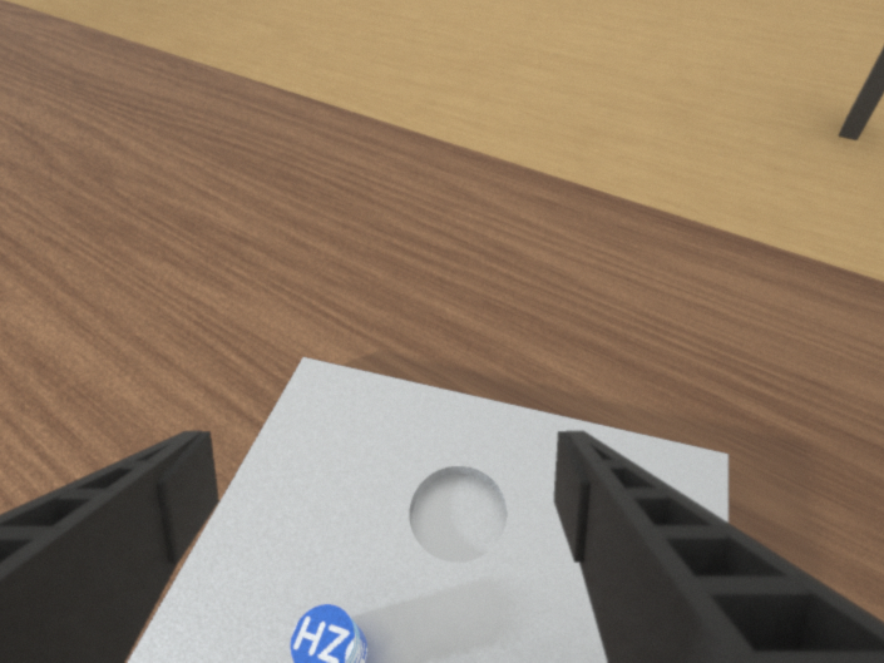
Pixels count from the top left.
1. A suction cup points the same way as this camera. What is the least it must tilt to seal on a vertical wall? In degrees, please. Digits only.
51
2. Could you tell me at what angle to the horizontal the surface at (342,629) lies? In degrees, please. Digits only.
0
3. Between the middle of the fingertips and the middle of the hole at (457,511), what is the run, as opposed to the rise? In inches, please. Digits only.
1
